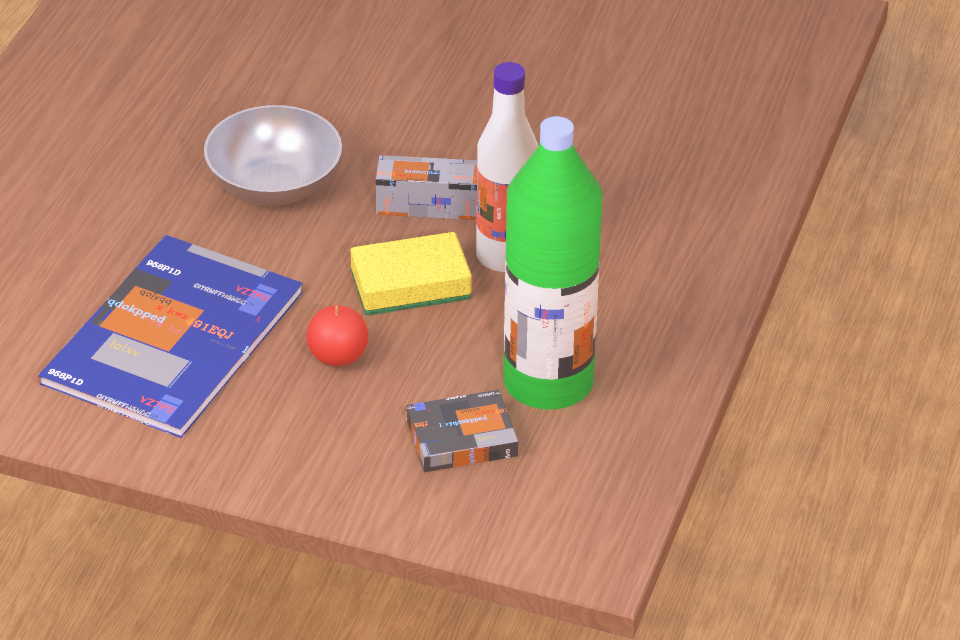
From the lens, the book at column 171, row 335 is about 9.5 feet away.
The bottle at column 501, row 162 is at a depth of 9.5 feet.
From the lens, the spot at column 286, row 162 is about 10.2 feet away.
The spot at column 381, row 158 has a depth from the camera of 10.0 feet.
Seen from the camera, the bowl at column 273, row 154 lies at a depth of 10.3 feet.
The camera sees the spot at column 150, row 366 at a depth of 9.4 feet.
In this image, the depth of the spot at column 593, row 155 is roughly 10.3 feet.
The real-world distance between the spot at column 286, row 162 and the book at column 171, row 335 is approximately 1.0 feet.
